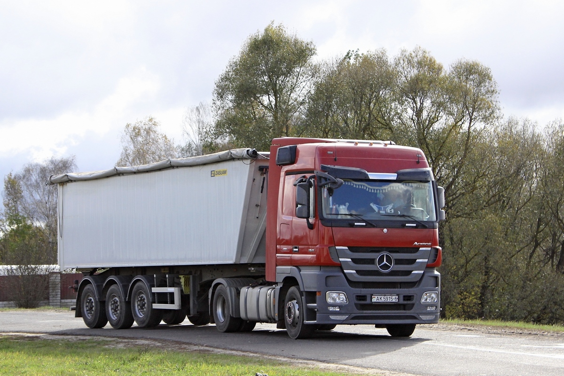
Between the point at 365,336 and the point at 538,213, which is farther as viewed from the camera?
the point at 538,213

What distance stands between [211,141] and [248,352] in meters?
30.1

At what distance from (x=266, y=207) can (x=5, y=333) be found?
7.71 meters

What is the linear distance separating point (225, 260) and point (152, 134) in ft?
165

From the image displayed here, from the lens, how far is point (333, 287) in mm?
13023

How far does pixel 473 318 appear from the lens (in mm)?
36000

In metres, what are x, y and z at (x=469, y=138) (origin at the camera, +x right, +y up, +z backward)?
(9.05, 2.39, -37.22)

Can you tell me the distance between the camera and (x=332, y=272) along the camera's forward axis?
13078 mm

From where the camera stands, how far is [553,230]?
40.1 m

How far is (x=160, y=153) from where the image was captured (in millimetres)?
63094

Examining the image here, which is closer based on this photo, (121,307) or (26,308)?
(121,307)

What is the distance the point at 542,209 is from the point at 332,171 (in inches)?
1151

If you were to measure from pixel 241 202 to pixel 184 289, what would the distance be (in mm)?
3447

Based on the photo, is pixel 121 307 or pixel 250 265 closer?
pixel 250 265

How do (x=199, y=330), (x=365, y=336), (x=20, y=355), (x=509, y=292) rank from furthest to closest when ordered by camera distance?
1. (x=509, y=292)
2. (x=199, y=330)
3. (x=365, y=336)
4. (x=20, y=355)

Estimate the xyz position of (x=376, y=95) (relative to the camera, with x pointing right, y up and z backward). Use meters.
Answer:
(4.69, 4.58, -38.28)

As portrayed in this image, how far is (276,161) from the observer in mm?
14289

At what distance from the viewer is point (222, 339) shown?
14.6 metres

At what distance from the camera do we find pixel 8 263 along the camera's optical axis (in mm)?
44938

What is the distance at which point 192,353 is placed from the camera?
1221 centimetres

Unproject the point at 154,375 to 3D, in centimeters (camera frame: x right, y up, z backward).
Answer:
(-155, -229, -941)

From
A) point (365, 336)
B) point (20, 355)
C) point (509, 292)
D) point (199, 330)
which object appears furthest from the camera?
point (509, 292)

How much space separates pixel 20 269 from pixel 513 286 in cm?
2602
